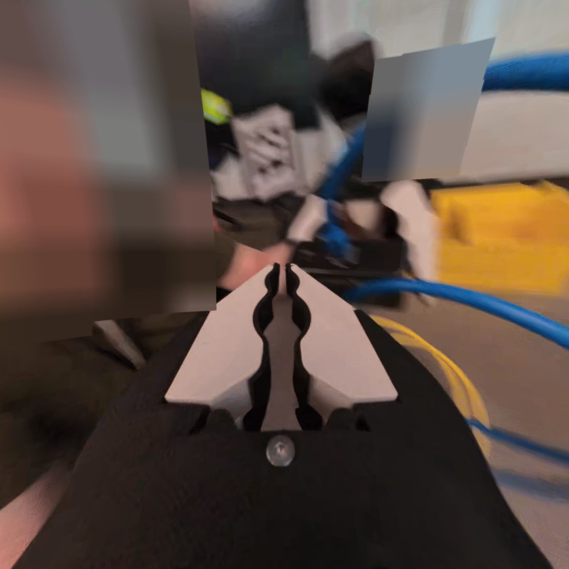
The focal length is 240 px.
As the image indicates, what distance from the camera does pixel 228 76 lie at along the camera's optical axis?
1.345 m

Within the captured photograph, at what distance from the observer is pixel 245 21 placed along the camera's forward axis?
1159mm

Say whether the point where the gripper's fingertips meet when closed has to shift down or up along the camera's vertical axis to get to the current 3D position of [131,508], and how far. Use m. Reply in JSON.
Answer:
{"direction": "down", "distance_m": 0.052}

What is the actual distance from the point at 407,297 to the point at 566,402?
8.81 inches

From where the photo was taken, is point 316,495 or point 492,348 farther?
point 492,348

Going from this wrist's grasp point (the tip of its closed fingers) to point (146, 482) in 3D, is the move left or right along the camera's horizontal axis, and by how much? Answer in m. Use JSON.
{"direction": "left", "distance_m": 0.025}

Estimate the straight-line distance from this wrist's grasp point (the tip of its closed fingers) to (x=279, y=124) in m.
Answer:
0.881

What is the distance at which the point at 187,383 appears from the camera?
0.225 ft

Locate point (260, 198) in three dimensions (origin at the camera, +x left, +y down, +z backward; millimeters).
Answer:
(92, -331, -922)

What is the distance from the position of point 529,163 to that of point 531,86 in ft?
10.021

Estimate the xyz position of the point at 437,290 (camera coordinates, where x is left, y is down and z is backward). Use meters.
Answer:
(-0.067, 0.003, -0.105)

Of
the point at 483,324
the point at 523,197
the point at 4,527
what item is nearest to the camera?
the point at 4,527

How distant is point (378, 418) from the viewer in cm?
6.0

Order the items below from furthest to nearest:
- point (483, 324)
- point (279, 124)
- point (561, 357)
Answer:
point (279, 124) > point (483, 324) > point (561, 357)

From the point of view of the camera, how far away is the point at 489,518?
0.044m

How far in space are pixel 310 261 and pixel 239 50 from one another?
1.631 metres

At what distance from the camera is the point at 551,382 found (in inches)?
11.41

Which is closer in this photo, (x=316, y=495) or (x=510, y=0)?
(x=316, y=495)

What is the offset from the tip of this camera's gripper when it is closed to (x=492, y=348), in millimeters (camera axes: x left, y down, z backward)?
(-297, 102, -184)

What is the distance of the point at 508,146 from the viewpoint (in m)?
2.069

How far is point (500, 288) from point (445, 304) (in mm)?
92

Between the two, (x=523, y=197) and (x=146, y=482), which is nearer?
(x=146, y=482)

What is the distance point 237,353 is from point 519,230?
0.669 meters

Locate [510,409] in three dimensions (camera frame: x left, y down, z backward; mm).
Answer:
(-264, 146, -279)

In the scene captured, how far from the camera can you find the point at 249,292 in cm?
10.8

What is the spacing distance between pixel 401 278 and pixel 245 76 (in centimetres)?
165.4

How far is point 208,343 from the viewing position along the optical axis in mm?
82
